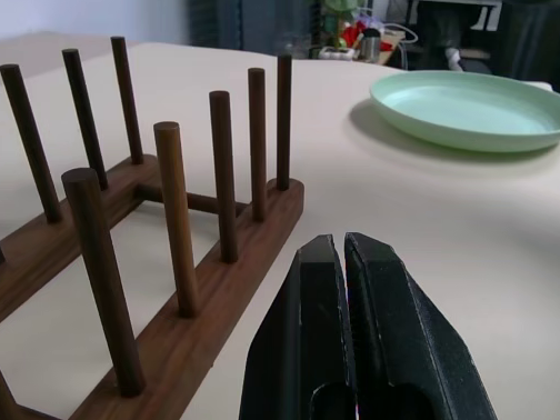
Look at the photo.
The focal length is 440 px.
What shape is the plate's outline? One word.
Round

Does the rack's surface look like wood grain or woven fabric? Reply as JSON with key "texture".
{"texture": "wood grain"}

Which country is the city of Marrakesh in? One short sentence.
Marrakesh is in Morocco.

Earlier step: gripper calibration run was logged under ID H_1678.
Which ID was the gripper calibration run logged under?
The calibration run was logged under H_1678.

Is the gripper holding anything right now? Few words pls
Nothing, jaws look empty

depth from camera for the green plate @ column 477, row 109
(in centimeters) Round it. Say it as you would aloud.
Forty-four centimetres.

